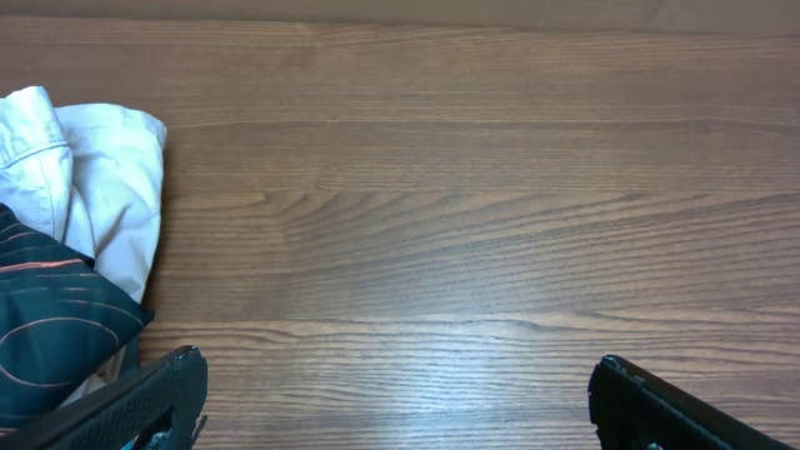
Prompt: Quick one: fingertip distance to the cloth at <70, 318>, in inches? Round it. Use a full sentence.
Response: Distance from the claw tips to the cloth at <70, 318> is estimated at 9 inches.

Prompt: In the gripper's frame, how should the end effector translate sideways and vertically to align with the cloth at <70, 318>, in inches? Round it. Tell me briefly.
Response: Go 7 inches left and 3 inches down.

